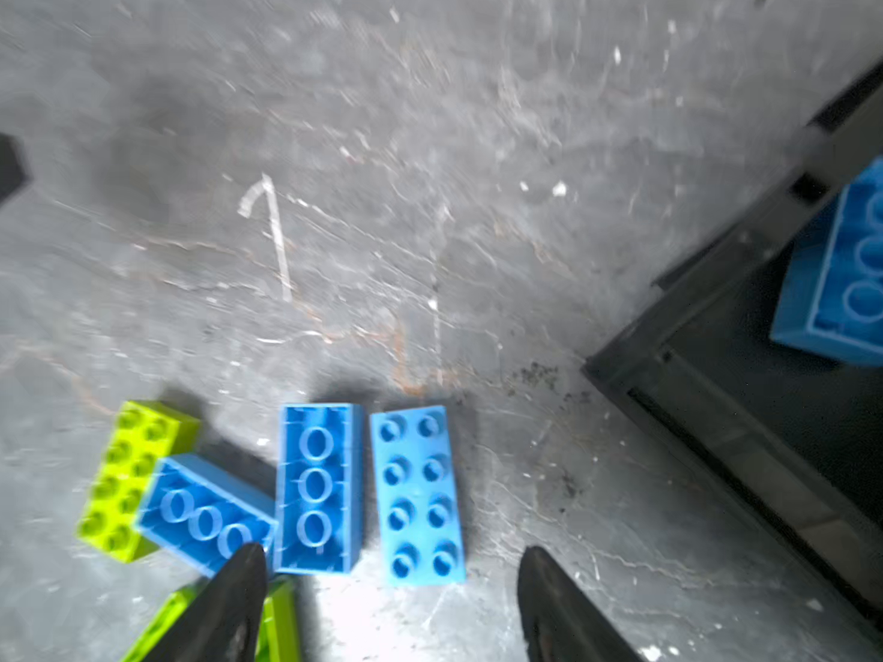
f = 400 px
(1) The arm nudges the sixth blue brick at (870, 260) directly toward the studded blue lego at (418, 494). In which image direction does the sixth blue brick at (870, 260) move, left or right?
Solution: left
(2) Scanning the image left to right, which of the studded blue lego at (418, 494) or the sixth blue brick at (870, 260) would the arm reach last?
Solution: the sixth blue brick
